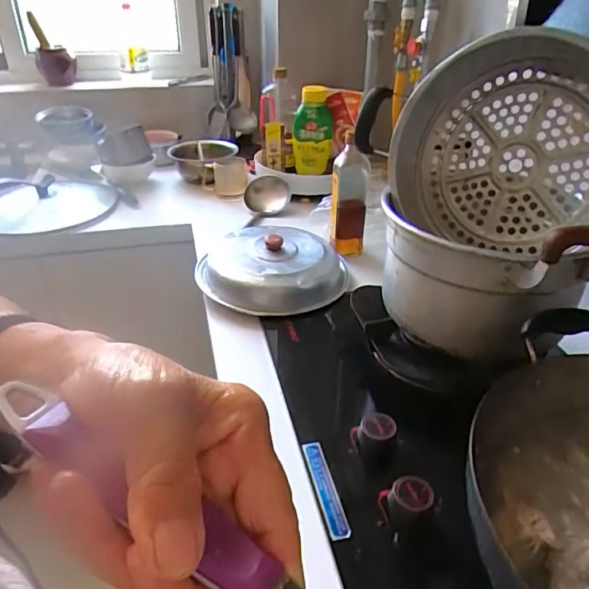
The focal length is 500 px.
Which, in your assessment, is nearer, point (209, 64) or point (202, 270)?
point (202, 270)

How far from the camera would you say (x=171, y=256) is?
1.158 m

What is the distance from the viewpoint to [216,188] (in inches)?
51.95

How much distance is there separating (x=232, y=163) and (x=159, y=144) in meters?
0.329

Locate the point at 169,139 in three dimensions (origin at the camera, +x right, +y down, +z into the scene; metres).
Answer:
(-0.364, -0.453, 1.452)

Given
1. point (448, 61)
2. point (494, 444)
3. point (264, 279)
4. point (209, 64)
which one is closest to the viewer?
point (494, 444)

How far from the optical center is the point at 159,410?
182 mm

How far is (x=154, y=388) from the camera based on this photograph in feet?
0.603

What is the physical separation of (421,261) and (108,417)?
0.458m

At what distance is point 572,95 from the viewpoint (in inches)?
24.18

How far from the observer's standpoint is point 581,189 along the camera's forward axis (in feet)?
2.037

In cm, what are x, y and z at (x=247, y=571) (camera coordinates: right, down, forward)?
(-1.6, 9.6, 17.2)

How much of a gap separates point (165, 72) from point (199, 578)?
1625mm

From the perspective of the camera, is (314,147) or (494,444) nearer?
(494,444)

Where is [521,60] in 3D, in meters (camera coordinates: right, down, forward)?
(0.296, -0.304, 0.646)

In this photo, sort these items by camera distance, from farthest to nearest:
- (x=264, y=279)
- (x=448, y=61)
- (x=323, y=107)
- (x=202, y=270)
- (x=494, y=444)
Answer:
(x=323, y=107), (x=202, y=270), (x=264, y=279), (x=448, y=61), (x=494, y=444)

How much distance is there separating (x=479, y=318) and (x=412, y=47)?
31.47 inches

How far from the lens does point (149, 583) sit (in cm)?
16.3

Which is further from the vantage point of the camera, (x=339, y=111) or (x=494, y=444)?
(x=339, y=111)

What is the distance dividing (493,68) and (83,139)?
1.178 meters

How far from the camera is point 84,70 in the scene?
5.265ft

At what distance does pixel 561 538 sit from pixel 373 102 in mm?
512

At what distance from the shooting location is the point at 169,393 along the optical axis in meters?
0.184
